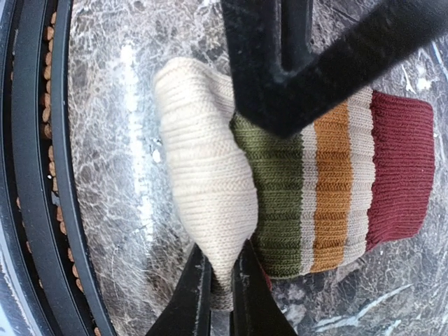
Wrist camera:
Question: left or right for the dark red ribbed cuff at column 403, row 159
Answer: right

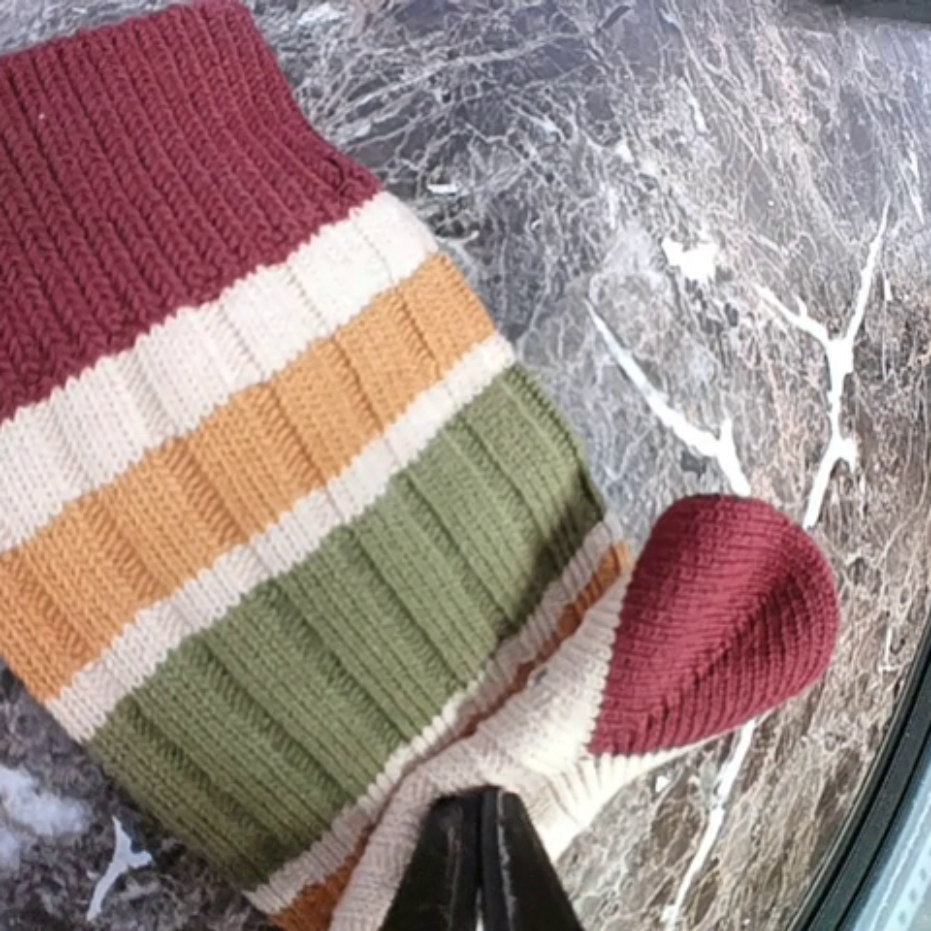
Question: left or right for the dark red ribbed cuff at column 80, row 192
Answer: left

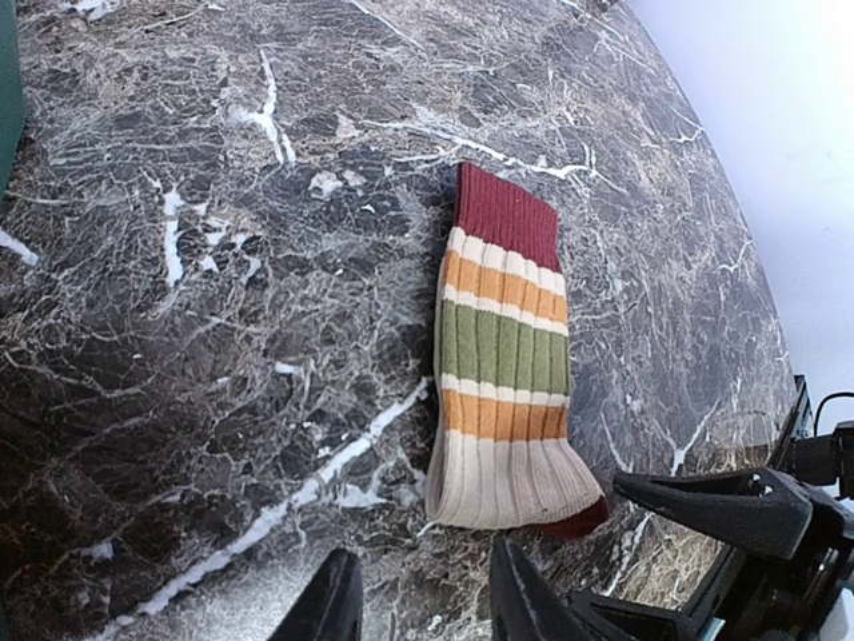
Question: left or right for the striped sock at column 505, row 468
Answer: right

